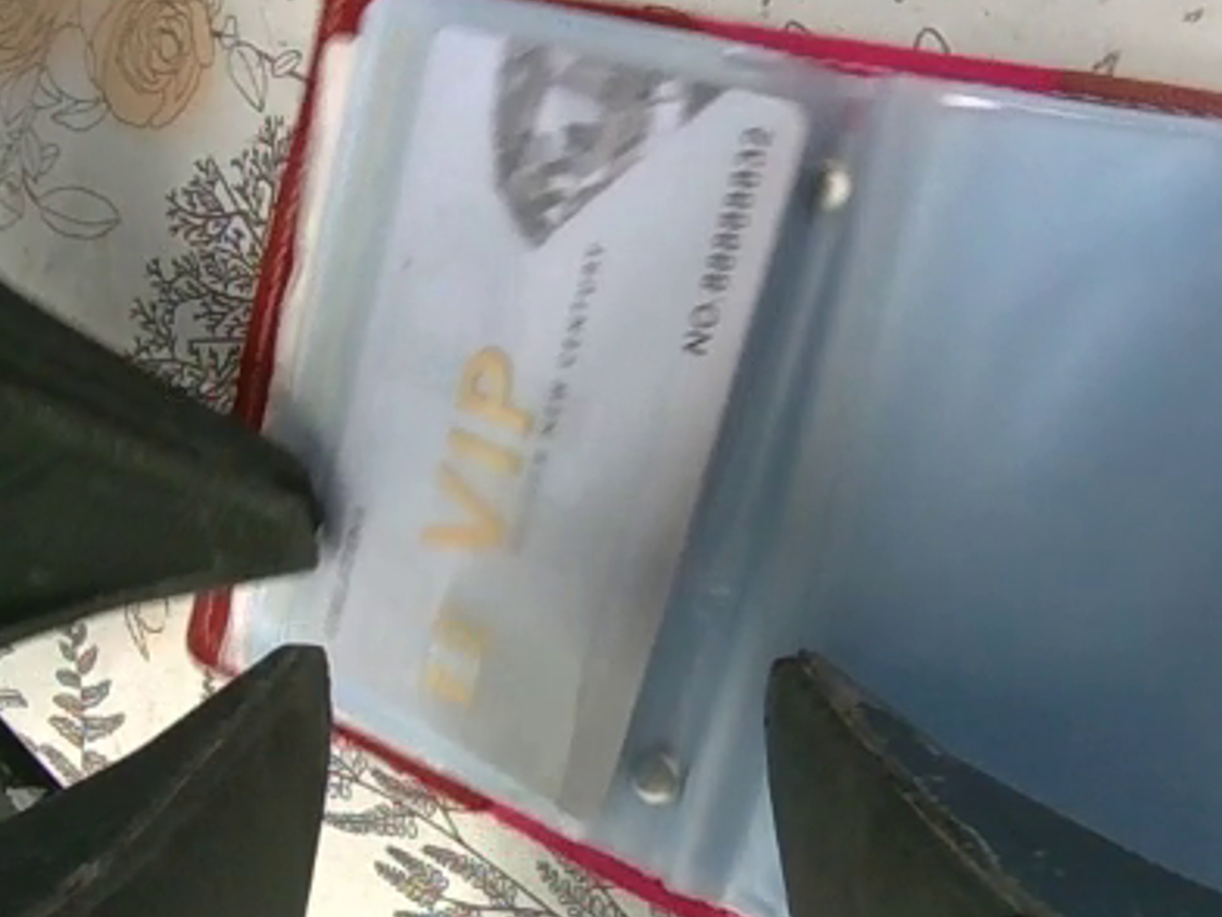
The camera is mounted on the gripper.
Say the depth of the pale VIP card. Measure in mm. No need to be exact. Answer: Approximately 157 millimetres.
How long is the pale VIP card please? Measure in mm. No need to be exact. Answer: Approximately 85 millimetres.
